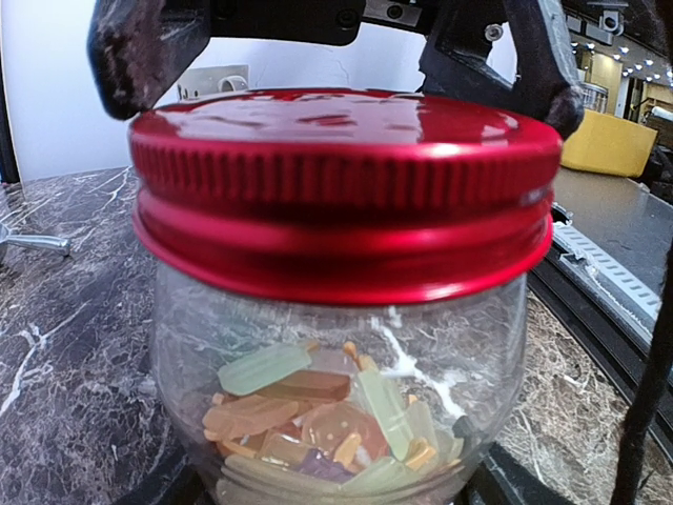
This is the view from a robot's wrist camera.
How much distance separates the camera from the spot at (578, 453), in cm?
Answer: 11.8 centimetres
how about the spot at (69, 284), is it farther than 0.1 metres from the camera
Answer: Yes
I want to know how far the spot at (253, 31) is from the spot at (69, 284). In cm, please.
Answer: 22.8 centimetres
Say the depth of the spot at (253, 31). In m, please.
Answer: 0.103 metres
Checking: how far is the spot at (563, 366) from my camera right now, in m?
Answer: 0.166 metres
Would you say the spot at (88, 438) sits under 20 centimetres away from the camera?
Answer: Yes
